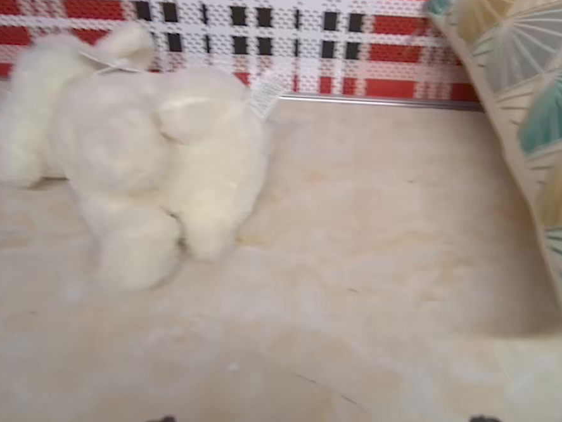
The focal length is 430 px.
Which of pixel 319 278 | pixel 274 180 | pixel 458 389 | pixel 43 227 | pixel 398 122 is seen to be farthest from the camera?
pixel 398 122

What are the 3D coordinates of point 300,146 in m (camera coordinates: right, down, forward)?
(0.022, -0.063, 0.441)

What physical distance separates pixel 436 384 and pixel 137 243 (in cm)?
20.9

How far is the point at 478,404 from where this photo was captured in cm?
25.8

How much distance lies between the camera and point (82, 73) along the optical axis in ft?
1.119

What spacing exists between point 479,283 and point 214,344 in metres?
0.202

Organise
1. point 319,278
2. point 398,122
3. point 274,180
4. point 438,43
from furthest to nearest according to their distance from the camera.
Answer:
point 438,43
point 398,122
point 274,180
point 319,278

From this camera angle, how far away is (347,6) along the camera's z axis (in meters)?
0.489

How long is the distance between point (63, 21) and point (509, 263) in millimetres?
529

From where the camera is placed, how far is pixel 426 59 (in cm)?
52.8

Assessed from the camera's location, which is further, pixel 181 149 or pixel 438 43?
pixel 438 43

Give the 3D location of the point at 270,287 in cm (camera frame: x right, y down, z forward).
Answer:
(-0.6, 5.2, 31.9)

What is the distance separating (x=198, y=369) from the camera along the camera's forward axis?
0.275 m

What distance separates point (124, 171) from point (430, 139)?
12.95 inches

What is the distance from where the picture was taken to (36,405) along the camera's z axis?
0.260m

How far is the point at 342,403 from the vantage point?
26.0 cm

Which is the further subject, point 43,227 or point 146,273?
point 43,227

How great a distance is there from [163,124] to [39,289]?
144mm

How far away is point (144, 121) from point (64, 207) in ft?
0.506

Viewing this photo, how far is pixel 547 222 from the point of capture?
0.826 ft

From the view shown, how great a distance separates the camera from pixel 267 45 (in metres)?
0.525

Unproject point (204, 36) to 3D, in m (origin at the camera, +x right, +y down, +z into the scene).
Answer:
(-0.089, -0.196, 0.519)

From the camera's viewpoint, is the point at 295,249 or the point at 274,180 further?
the point at 274,180
